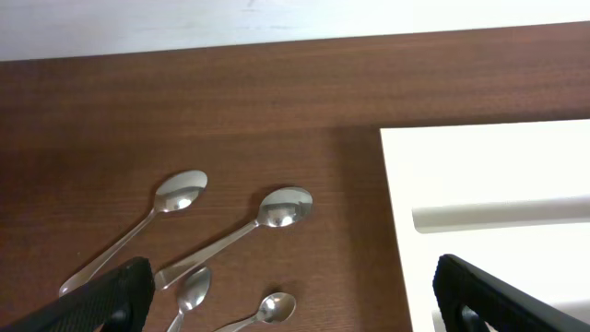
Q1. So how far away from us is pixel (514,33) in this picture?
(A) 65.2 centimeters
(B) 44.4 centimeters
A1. (B)

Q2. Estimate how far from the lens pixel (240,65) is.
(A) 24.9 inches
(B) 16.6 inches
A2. (B)

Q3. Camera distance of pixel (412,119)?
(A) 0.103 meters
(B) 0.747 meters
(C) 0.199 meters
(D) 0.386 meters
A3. (D)

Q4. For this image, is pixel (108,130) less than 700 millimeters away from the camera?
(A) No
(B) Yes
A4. (B)

